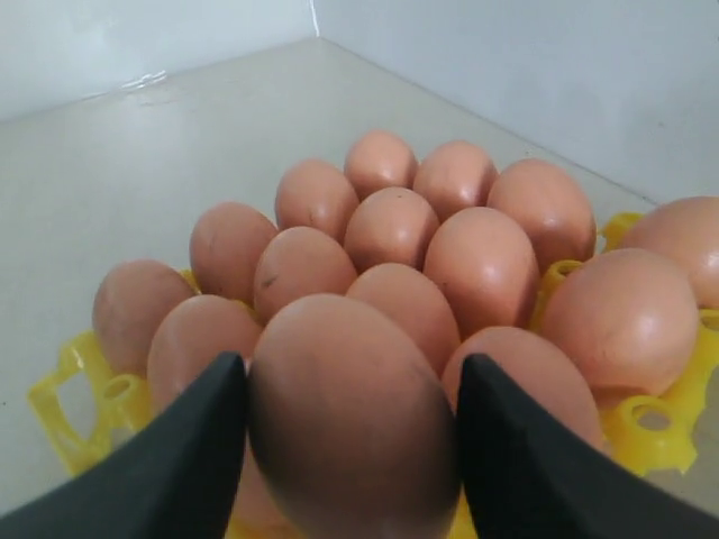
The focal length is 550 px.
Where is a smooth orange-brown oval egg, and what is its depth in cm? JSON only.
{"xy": [140, 291], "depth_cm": 22.5}
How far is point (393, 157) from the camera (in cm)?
28.6
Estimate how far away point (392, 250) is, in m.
0.220
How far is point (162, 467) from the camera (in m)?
0.075
